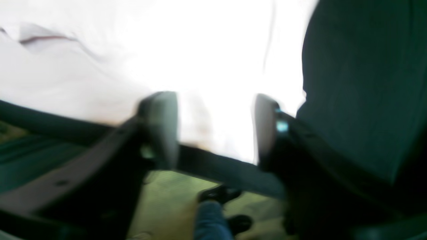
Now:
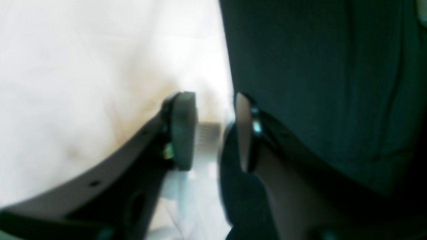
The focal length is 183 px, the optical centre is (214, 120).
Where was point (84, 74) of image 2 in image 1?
out of view
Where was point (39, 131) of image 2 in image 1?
out of view
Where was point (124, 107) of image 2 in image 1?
out of view
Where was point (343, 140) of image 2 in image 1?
[416, 38]
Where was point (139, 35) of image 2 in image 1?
out of view
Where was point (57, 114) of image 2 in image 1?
out of view
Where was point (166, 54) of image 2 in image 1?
out of view
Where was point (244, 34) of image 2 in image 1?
out of view
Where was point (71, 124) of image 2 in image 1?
out of view
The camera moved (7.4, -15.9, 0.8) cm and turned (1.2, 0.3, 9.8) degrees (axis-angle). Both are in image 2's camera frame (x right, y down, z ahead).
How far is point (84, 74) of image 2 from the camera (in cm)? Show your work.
In image 1: out of view, so can't triangulate
Depth ≈ 16.8 cm
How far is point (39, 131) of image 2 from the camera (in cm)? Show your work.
In image 1: out of view, so can't triangulate
Depth ≈ 16.9 cm
